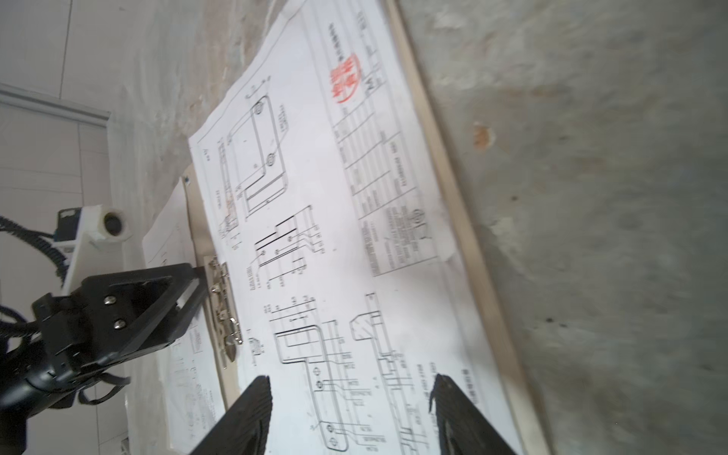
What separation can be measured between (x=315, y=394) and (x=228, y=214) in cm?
16.7

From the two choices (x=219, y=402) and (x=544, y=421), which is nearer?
(x=544, y=421)

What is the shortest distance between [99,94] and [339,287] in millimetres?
772

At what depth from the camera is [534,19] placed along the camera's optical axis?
9.4cm

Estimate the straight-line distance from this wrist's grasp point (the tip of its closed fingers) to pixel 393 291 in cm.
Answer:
5.3

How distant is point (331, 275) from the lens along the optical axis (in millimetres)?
162

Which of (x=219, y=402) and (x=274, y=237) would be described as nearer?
(x=274, y=237)

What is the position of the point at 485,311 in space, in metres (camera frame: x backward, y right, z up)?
(-0.107, 0.056, -0.027)

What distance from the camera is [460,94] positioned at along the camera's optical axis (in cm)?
11.0

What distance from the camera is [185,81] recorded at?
29.9 centimetres

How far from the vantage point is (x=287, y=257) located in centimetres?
18.8

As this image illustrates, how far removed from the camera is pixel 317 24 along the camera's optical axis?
16.1cm

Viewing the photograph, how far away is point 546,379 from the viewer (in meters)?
0.095

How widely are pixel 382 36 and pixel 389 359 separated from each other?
159 mm

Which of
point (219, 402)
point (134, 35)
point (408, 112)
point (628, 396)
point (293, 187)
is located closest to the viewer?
point (628, 396)

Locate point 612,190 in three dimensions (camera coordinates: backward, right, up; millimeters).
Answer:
(-83, 84, 16)

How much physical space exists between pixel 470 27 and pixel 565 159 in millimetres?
65

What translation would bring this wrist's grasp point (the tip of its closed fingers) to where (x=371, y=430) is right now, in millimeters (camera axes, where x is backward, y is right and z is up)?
(-52, 13, -50)

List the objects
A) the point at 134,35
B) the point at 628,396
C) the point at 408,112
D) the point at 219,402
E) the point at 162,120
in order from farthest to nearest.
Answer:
1. the point at 134,35
2. the point at 162,120
3. the point at 219,402
4. the point at 408,112
5. the point at 628,396

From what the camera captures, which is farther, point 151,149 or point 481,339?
point 151,149

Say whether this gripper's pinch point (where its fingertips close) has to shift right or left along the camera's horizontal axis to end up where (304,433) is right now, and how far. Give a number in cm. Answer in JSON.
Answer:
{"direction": "left", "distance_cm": 3.2}

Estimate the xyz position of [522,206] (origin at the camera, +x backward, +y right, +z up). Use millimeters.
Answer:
(-98, 66, 13)

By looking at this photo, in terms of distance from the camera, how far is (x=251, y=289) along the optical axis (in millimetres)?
220

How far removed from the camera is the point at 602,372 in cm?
8.6

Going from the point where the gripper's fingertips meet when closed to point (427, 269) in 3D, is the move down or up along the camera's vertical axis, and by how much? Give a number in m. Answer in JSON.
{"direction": "up", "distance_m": 0.038}

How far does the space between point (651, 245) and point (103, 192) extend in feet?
3.027
